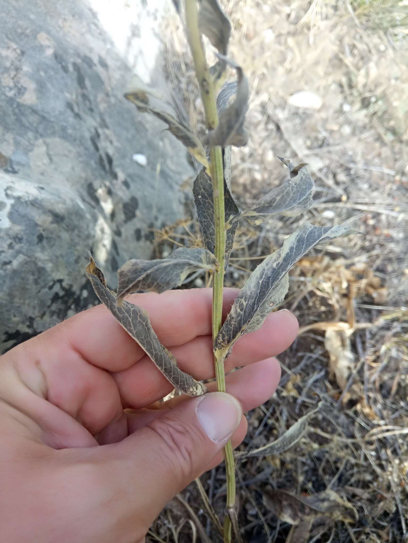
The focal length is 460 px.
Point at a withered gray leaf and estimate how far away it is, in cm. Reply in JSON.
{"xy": [142, 333], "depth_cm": 19.2}
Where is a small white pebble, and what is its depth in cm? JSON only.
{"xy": [306, 100], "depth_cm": 42.3}
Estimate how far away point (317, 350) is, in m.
0.324
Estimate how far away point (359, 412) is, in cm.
30.1
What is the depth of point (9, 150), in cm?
26.2
